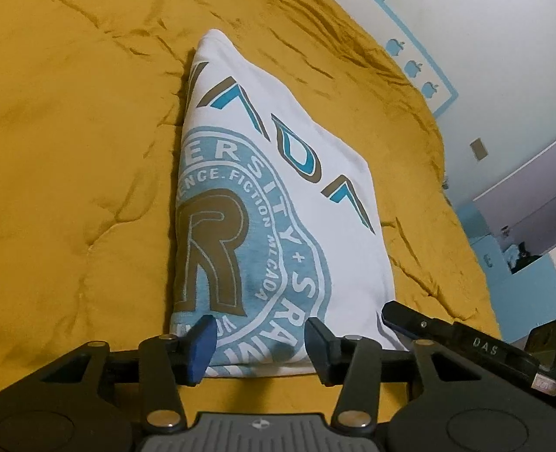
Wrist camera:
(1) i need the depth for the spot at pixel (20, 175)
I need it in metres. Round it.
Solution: 0.11
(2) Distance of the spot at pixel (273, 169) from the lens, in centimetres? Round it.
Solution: 23
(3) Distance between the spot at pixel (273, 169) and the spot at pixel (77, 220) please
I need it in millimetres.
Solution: 142
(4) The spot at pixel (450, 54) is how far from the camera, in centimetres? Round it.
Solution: 171
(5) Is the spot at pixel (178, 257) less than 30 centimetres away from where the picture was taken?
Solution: yep
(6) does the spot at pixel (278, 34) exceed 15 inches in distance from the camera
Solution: yep
